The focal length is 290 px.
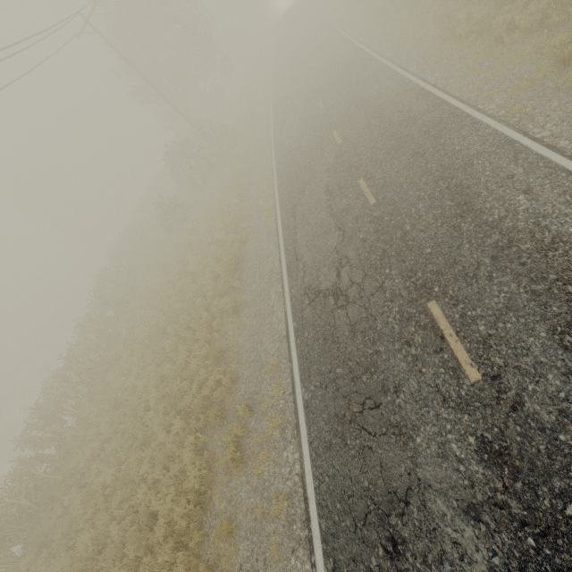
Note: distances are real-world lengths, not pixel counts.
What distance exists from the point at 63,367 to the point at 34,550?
9.48 metres

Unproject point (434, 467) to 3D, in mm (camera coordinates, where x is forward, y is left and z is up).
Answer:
(4551, -2368, -2894)

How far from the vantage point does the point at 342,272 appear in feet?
26.8

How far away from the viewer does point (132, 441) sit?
10344 millimetres

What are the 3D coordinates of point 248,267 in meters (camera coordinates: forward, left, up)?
(12.16, 1.62, 0.78)

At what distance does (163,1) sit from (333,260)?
3392 centimetres

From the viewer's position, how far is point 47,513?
11.0 m

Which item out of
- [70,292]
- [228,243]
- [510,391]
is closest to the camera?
[510,391]

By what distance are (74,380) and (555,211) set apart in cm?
1990

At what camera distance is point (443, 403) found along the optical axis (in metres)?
4.94

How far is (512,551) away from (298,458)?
3738 mm

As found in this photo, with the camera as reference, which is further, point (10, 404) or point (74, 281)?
point (74, 281)

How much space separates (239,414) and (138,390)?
6.06m

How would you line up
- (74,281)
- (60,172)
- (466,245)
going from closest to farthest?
1. (466,245)
2. (74,281)
3. (60,172)

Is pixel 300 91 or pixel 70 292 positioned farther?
pixel 70 292

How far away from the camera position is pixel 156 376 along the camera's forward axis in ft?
38.5

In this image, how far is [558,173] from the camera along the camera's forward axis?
596 centimetres

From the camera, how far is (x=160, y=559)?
6883 mm

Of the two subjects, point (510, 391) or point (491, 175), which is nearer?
point (510, 391)

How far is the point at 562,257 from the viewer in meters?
5.05
